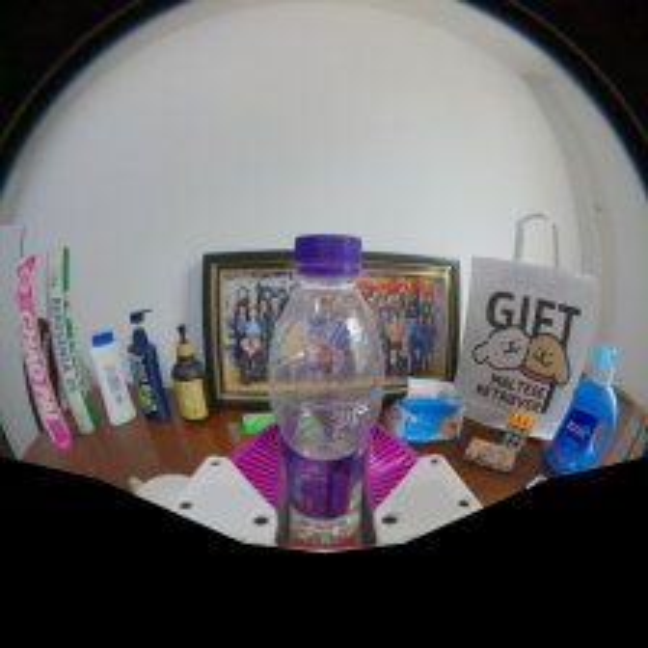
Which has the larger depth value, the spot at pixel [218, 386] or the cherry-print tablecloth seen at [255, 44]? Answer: I can't tell, because I don't see any cherry-print tablecloth.
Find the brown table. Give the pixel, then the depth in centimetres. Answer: [160, 449], 34.2 cm
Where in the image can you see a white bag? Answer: [539, 337]
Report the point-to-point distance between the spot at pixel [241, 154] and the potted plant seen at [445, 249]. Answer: I can't tell, because I don't see any potted plant.
